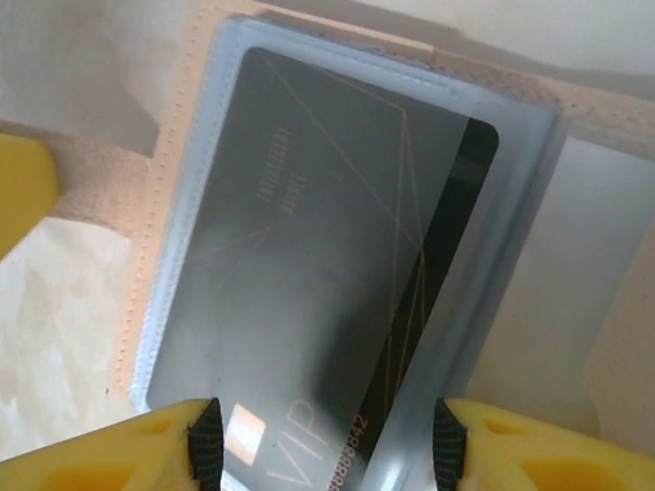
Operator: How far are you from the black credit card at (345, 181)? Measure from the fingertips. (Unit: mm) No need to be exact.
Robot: Approximately 43 millimetres.
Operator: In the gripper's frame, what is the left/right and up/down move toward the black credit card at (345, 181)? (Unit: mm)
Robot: Right: 3 millimetres and up: 36 millimetres.
